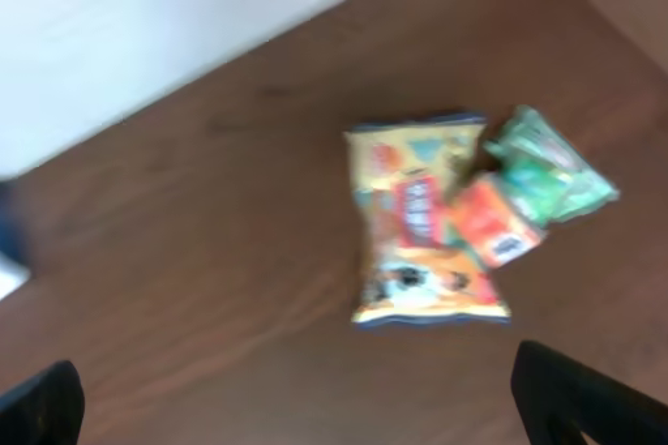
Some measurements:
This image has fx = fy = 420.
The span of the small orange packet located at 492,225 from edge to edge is 5.1 cm.
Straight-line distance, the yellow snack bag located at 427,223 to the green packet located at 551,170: 12.3 cm.
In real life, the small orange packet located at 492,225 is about 7.3 cm long.
